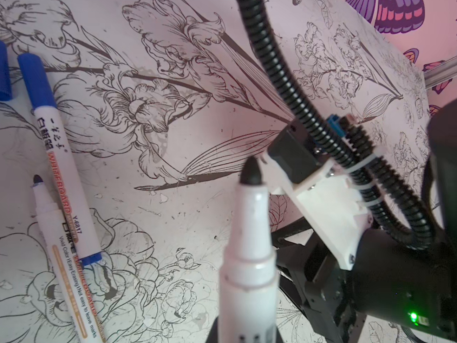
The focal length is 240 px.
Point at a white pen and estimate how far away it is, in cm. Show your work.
Position in the image: (241, 341)
Opposite edges: (219, 283), (278, 285)
Span in pixels = √((278 - 219)² + (285 - 283)²) = 59 px
Real span ≈ 1.4 cm
Depth = focal length × real span / span in pixels = 240 × 1.4 / 59 = 5.7 cm
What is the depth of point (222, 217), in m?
0.23
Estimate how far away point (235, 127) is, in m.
0.26
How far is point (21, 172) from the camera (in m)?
0.16
